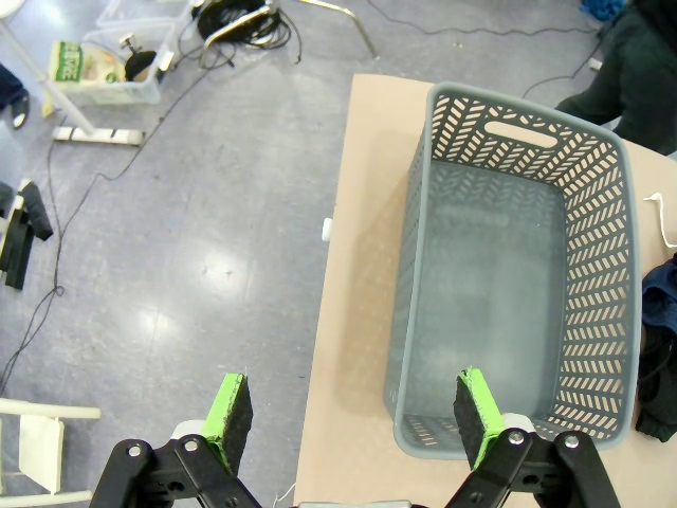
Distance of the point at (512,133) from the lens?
43.2 cm
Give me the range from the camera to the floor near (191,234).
127.1 cm
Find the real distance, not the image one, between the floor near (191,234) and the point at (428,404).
111.5 cm
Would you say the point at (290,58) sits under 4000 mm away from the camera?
Yes
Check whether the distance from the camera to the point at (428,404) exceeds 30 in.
No
